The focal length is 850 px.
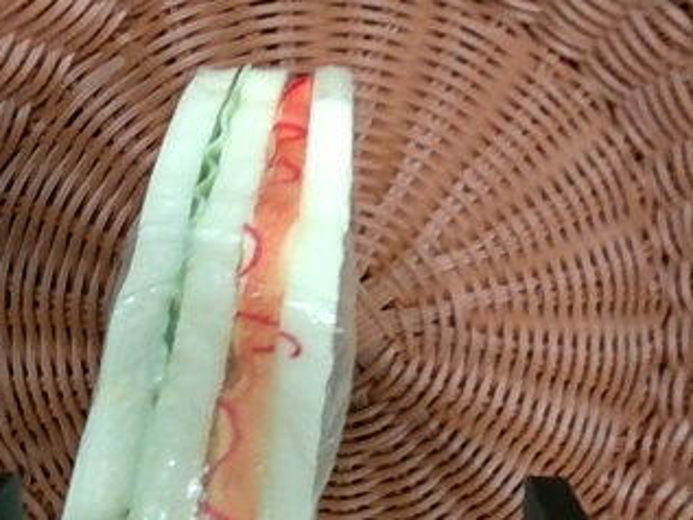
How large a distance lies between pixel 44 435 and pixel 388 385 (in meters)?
0.111

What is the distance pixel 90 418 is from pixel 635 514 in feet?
0.600

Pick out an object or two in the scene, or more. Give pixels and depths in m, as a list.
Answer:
- basket (600,160): 0.266 m
- sandwich (215,379): 0.172 m

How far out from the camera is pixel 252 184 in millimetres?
192

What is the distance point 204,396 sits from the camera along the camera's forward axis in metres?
0.171

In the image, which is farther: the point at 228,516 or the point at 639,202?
the point at 639,202

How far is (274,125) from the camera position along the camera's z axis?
7.95 inches

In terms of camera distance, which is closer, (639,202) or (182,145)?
(182,145)

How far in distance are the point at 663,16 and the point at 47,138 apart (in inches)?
7.23

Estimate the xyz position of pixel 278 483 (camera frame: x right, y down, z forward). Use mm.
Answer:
(-13, 44, 170)

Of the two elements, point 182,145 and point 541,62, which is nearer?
point 182,145

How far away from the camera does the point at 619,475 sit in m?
0.280

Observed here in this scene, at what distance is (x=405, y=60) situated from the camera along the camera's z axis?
0.258m

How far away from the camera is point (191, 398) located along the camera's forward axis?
0.170m

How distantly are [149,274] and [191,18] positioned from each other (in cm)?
10.6

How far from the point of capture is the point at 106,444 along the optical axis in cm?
16.7

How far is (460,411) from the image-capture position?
0.276m

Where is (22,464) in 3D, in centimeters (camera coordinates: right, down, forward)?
(-10.3, 6.5, 27.3)
